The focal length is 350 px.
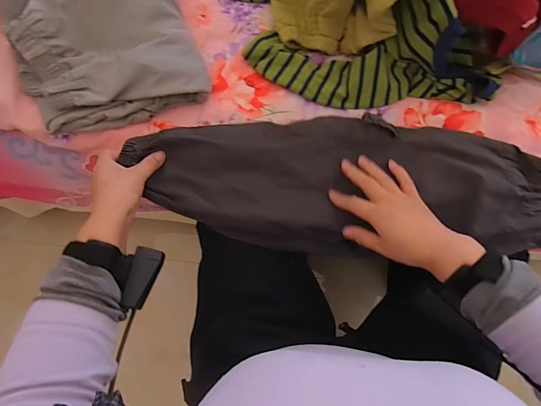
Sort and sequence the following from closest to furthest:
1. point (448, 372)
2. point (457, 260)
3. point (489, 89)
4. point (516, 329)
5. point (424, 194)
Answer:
point (448, 372) < point (516, 329) < point (457, 260) < point (424, 194) < point (489, 89)

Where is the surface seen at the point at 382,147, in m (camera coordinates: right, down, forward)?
(0.151, -0.075, 0.462)

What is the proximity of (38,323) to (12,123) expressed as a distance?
36.3cm

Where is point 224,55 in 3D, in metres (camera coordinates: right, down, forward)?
(-0.072, -0.234, 0.559)

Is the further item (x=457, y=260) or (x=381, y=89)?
(x=381, y=89)

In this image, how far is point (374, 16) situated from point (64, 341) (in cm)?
51.3

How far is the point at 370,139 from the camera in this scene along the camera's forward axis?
0.464 metres

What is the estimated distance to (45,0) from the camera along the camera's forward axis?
0.495 metres

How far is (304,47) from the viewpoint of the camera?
539 millimetres

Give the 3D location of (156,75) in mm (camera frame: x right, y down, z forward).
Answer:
(-157, -177, 492)

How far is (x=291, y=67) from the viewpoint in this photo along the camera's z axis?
1.730ft

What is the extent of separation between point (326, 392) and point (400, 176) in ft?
1.015

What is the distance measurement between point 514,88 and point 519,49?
0.242 feet

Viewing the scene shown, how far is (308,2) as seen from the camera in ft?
1.766

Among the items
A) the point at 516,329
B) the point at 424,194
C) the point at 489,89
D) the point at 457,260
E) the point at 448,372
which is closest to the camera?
the point at 448,372

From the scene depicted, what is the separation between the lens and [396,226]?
0.393 metres

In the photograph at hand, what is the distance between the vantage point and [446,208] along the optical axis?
17.45 inches

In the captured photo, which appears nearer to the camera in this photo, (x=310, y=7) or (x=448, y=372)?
(x=448, y=372)

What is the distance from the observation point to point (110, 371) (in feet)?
1.169

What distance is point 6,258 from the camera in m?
1.252

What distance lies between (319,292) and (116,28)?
1.594 feet

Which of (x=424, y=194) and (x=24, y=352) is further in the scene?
(x=424, y=194)

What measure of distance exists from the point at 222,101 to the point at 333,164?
0.206m
